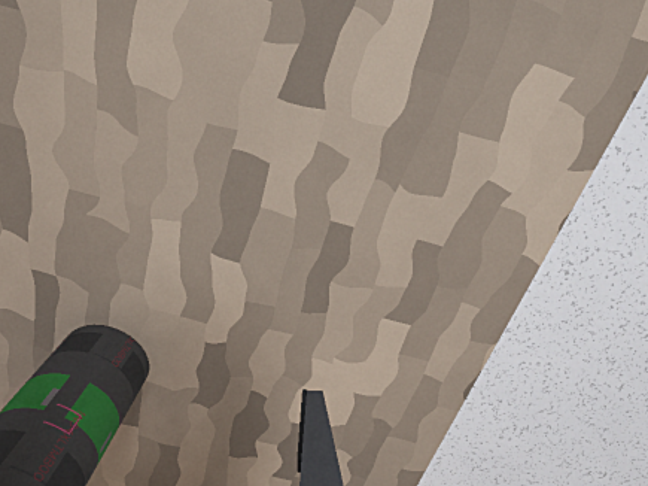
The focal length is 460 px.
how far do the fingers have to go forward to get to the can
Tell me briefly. The approach-axis offset between the TCP and the can is 11 mm.
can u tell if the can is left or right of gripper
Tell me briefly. To grasp the can, the jaws have to slide left.
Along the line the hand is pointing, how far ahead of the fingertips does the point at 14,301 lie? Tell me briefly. Along the tool axis, the point at 14,301 sits beyond the tool tip by 117 mm.
